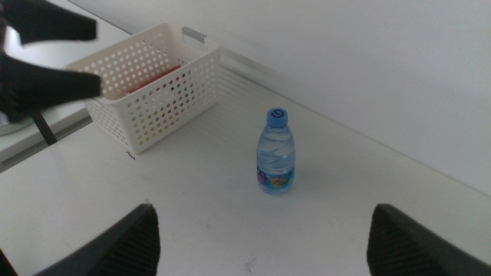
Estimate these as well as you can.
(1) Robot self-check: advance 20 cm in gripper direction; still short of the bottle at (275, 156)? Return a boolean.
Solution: True
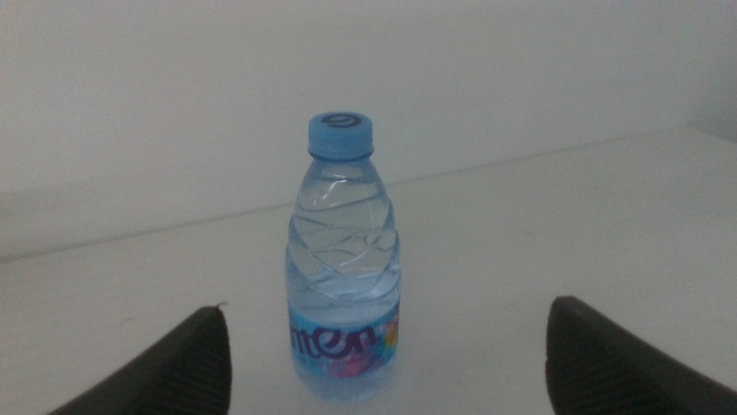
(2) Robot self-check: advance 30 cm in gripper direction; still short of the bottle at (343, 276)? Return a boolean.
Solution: False
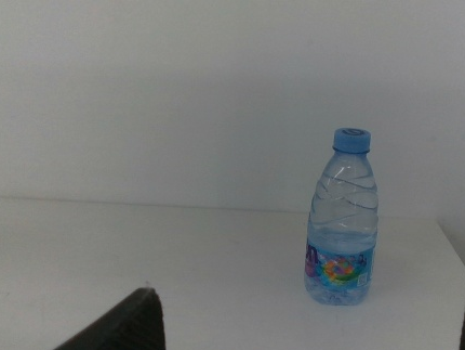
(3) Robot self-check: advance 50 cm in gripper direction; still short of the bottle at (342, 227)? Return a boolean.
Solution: False
